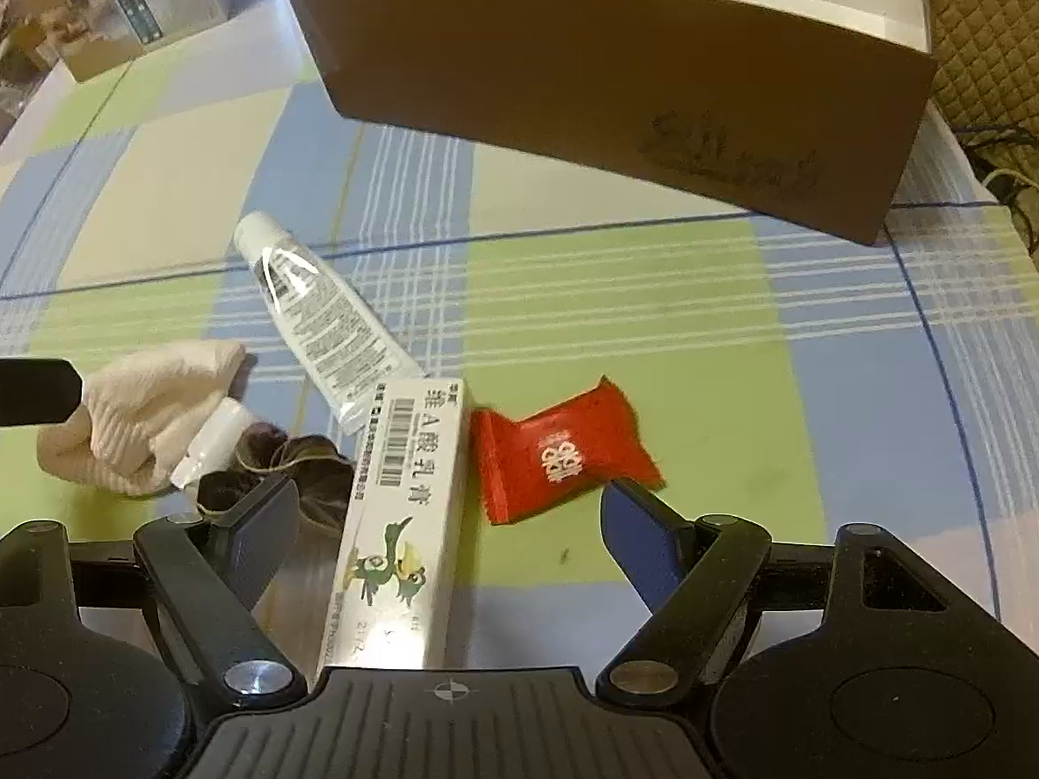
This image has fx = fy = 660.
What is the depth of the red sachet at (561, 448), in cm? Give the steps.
Real size: about 6.3 cm
Endpoints: (478, 469), (636, 431)
Size in pixels = sqrt((636 - 478)^2 + (469 - 431)^2) = 163 px
Distance from the camera = focal length * real size / size in pixels = 660 * 6.3 / 163 = 25.5 cm
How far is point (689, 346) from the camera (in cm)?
27.7
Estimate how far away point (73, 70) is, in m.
0.554
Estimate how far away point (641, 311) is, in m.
0.293
